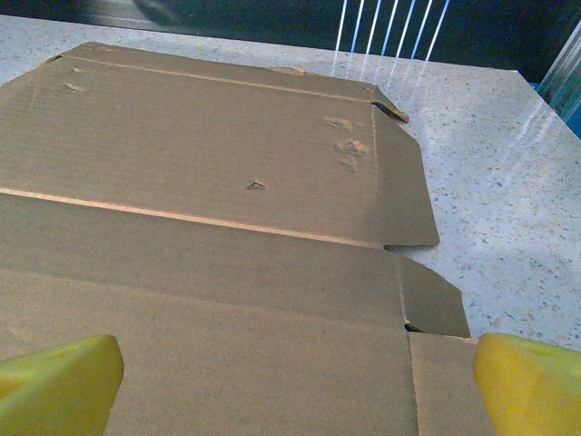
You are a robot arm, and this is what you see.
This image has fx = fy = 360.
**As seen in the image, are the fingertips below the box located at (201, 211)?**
yes

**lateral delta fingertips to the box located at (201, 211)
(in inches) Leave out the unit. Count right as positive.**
-2

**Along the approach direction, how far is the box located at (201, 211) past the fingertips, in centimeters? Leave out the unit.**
12

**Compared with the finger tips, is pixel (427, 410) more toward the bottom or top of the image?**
bottom

